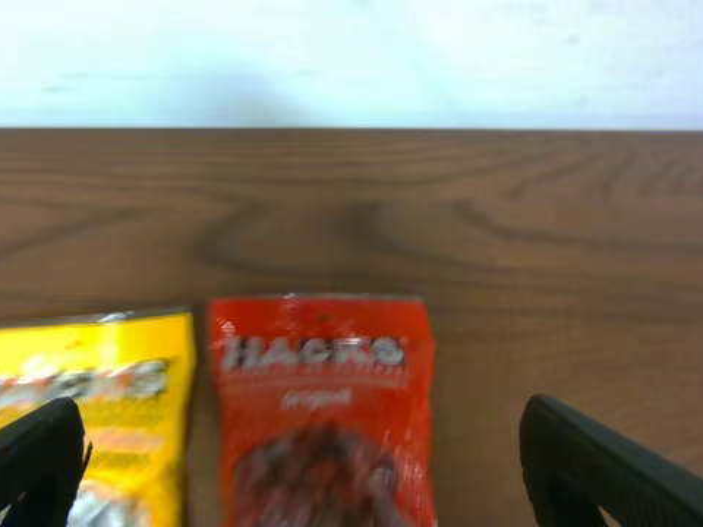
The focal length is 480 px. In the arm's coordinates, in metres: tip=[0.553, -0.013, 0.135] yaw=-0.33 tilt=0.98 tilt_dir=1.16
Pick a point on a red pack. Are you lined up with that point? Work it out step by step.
Red pack: at (320, 357)
Where the gripper would land if lowered straight down: (261, 495)
Error right in the picture ~ 0.026 m
Error up in the picture ~ 0.061 m
Picture right, in the arm's axes = (cos(yaw), sin(yaw)) = (cos(-0.33), sin(-0.33)) = (0.946, -0.324)
Picture up, in the arm's axes = (-sin(yaw), cos(yaw)) = (0.324, 0.946)
Move = error right * picture right + error up * picture up = 0.026 * (0.946, -0.324) + 0.061 * (0.324, 0.946) = (0.044, 0.049) m
Target = tip + move = (0.553, -0.013) + (0.044, 0.049) = (0.597, 0.036) m
Length of the move = sqrt(0.044**2 + 0.049**2) = 0.066 m
Lined up (within 0.02 m)? 0.066 >= 0.02, so no
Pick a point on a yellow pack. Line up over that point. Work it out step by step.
Yellow pack: at (112, 359)
Where the gripper would land if lowered straight down: (261, 495)
Error right in the picture ~ -0.071 m
Error up in the picture ~ 0.056 m
Picture right, in the arm's axes = (cos(yaw), sin(yaw)) = (cos(-0.33), sin(-0.33)) = (0.946, -0.324)
Picture up, in the arm's axes = (-sin(yaw), cos(yaw)) = (0.324, 0.946)
Move = error right * picture right + error up * picture up = -0.071 * (0.946, -0.324) + 0.056 * (0.324, 0.946) = (-0.049, 0.076) m
Target = tip + move = (0.553, -0.013) + (-0.049, 0.076) = (0.504, 0.063) m
Length of the move = sqrt((-0.049)**2 + 0.076**2) = 0.090 m
Lined up before the move (within 0.02 m)? 0.090 >= 0.02, so no
